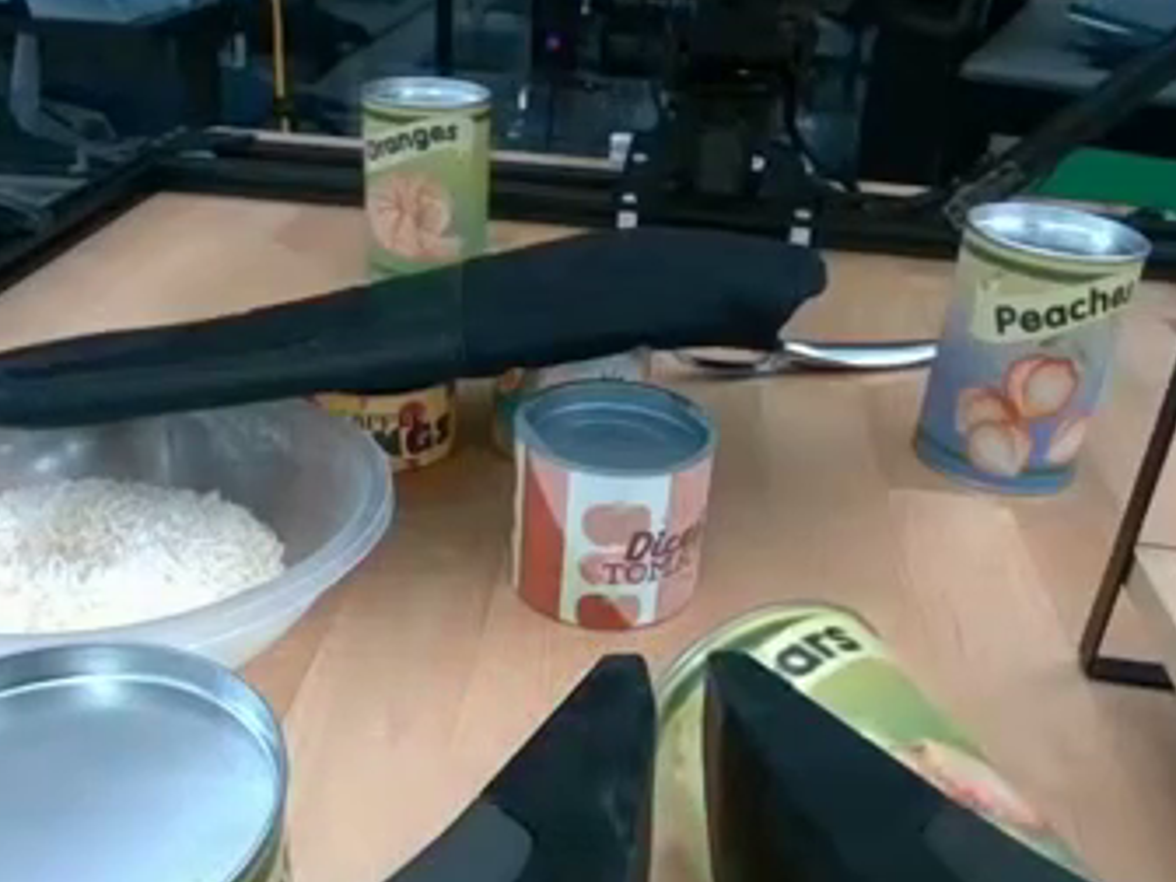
1. distance camera the tomato can at (610, 435)
34.8 cm.
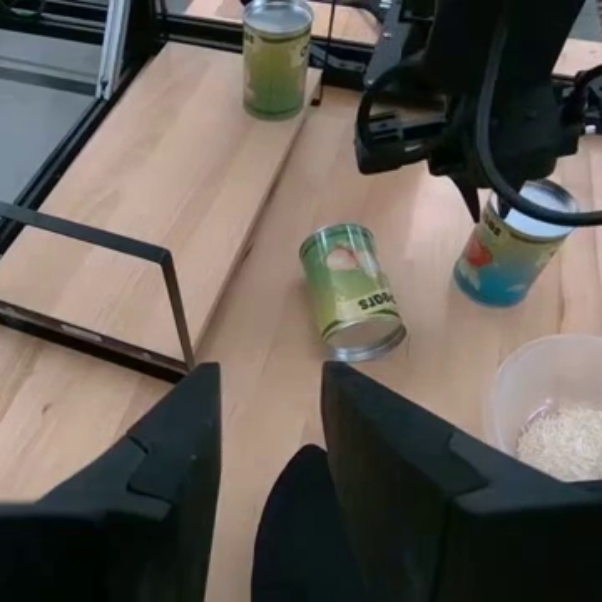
2. distance camera the green-labelled can at (355, 310)
41.4 cm.
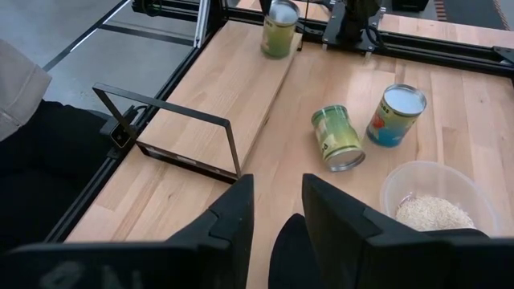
3. distance camera the green-labelled can at (343, 153)
42.2 cm.
